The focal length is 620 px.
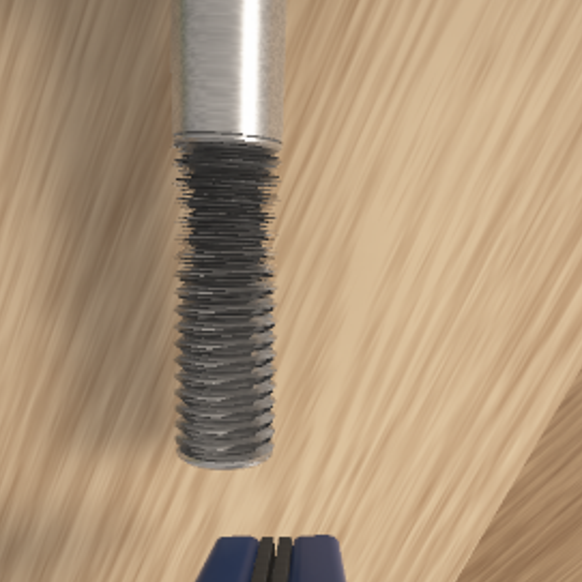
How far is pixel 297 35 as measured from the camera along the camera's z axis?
0.138 meters

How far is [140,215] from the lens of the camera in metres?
0.144

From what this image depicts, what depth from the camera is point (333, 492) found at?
14.6cm

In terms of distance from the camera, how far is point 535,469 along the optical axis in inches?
5.62

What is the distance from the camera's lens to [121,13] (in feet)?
0.461

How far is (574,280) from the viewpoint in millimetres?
138

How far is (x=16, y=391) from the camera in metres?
0.150
